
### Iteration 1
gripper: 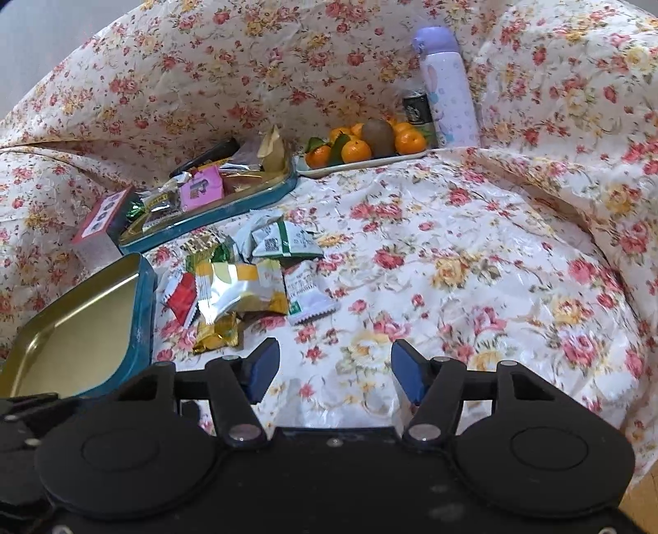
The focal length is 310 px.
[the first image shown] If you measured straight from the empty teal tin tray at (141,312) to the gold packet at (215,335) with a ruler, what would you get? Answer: approx. 10.0 centimeters
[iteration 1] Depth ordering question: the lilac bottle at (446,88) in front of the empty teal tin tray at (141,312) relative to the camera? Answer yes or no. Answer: no

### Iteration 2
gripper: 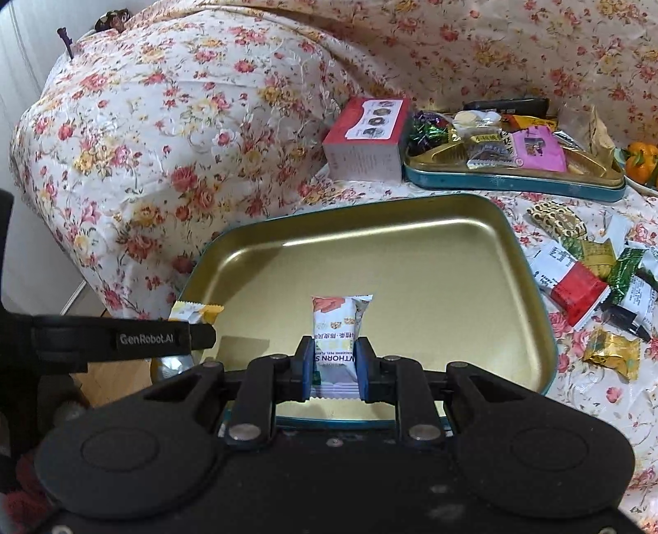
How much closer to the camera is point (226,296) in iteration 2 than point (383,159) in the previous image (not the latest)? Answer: 7.9 centimeters

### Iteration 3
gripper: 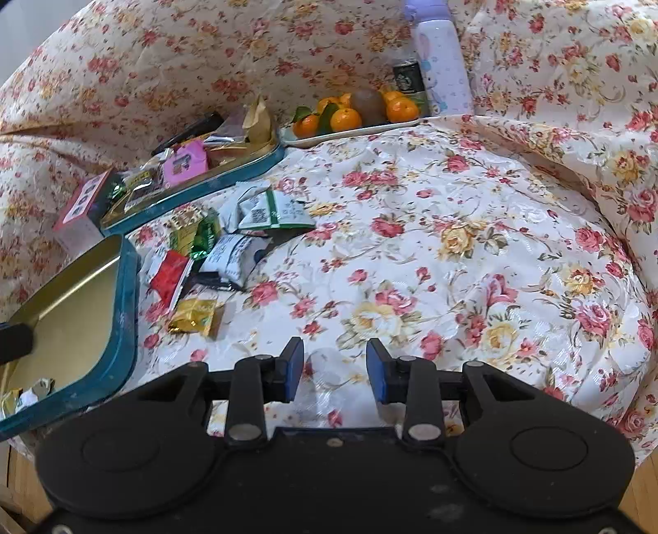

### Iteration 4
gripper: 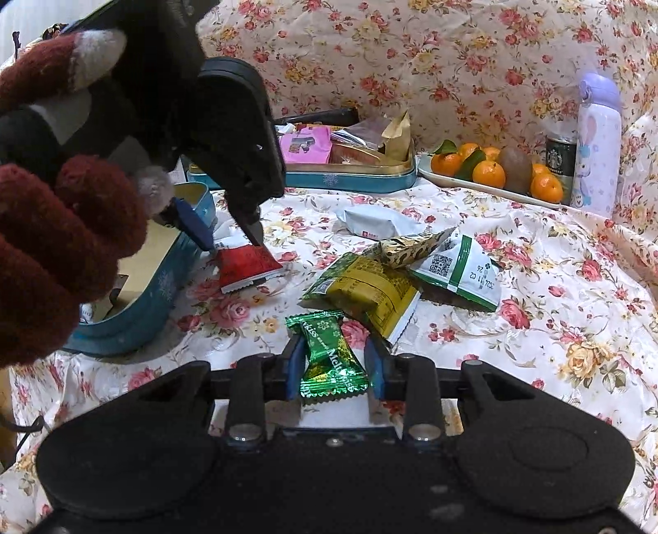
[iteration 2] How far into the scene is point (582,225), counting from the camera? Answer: approx. 23.0 centimeters
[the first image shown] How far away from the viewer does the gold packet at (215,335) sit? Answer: approx. 22.5 centimeters
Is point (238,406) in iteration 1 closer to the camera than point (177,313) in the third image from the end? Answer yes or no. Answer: yes
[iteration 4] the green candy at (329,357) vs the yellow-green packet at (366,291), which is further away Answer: the yellow-green packet
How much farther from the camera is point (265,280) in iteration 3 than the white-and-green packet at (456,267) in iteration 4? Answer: 4.9 centimeters
